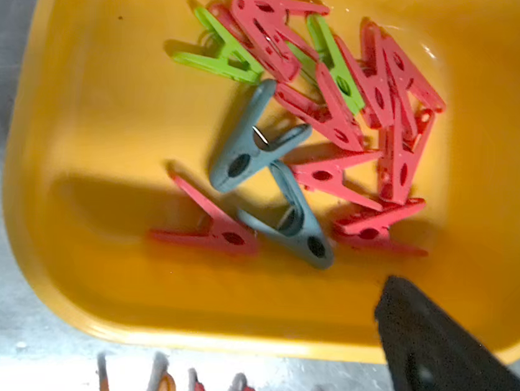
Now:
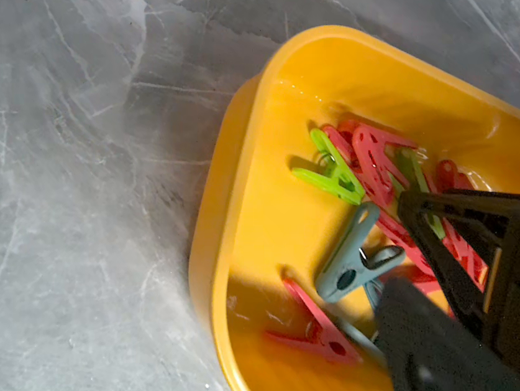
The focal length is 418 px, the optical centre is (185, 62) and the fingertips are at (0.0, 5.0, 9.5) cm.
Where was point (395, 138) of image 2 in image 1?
[300, 5]
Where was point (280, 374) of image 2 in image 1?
[160, 274]
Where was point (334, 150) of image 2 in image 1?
[222, 28]
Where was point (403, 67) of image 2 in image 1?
out of view
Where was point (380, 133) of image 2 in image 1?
[279, 1]
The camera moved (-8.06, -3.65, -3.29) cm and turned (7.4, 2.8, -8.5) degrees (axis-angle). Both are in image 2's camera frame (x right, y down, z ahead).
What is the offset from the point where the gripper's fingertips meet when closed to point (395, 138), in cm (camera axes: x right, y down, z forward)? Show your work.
Same point in image 1: (300, 5)
Lens distortion: small
Without the rotation = (300, 5) rotated by (-7.4, -2.8, 8.5) degrees = (281, 75)
Shift in x = 281 - 395 = -114 px
Pixels from centre = 281 - 185 = 96 px
Depth = (focal length * move right - pixels from centre * move ahead) / shift = (418 * (-8.06) - 96 * (-3.29)) / (-114) = (-3369.08 - (-315.84)) / (-114) = -3053.24 / (-114) = 26.8 cm
Right of the camera: about 13.5 cm
Down from the camera: about 4.6 cm
Offset = (right, down, depth) - fingertips = (13.5, 4.6, 26.8) - (0.0, 5.0, 9.5) = (13.5, -0.4, 17.3) cm
Is that point where the fingertips would close? no
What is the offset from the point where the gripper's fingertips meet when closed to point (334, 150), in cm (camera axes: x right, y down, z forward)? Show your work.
Same point in image 1: (222, 28)
Lens distortion: small
Without the rotation = (222, 28) rotated by (-7.4, -2.8, 8.5) degrees = (202, 86)
Shift in x = 202 - 334 = -132 px
Pixels from centre = 202 - 185 = 17 px
Depth = (focal length * move right - pixels from centre * move ahead) / shift = (418 * (-8.06) - 17 * (-3.29)) / (-132) = (-3369.08 - (-55.93)) / (-132) = -3313.15 / (-132) = 25.1 cm
Right of the camera: about 9.0 cm
Down from the camera: about 4.9 cm
Offset = (right, down, depth) - fingertips = (9.0, 4.9, 25.1) - (0.0, 5.0, 9.5) = (9.0, -0.1, 15.6) cm
Is that point where the fingertips would close? no
